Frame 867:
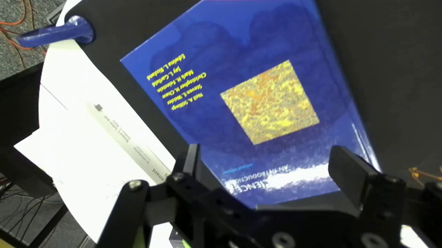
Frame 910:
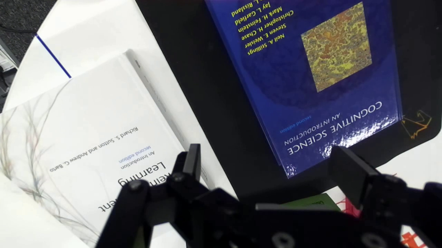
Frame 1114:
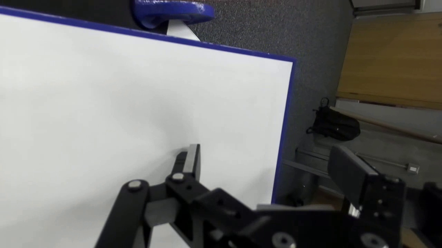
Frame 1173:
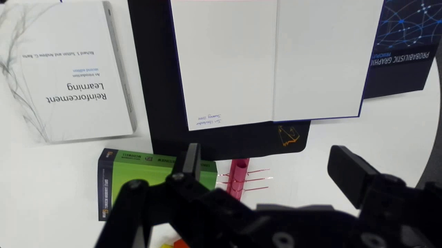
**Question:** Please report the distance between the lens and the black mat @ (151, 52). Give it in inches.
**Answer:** 17.3 inches

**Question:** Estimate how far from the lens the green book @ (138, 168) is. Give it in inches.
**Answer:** 20.0 inches

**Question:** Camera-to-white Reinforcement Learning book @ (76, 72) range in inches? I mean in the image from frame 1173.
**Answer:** 15.9 inches

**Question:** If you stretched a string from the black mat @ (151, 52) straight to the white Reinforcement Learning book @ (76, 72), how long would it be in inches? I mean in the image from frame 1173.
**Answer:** 5.2 inches

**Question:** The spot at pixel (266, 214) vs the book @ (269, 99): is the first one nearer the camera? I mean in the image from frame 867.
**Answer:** yes

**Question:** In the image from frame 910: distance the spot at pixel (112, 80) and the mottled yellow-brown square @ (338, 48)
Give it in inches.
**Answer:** 9.8 inches

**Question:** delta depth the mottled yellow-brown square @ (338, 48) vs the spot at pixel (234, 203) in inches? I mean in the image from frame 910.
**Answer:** 7.0 inches

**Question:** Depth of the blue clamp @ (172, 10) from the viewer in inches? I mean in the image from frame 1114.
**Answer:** 7.8 inches

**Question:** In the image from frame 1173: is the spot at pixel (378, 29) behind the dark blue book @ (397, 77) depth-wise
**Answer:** no

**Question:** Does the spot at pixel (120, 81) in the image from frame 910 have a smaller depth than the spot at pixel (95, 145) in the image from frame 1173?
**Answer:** yes

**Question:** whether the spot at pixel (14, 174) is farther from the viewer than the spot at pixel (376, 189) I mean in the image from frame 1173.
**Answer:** yes

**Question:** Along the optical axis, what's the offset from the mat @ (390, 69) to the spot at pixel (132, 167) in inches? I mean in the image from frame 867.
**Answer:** 4.7 inches

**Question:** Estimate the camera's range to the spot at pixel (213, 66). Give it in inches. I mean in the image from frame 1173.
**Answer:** 16.8 inches

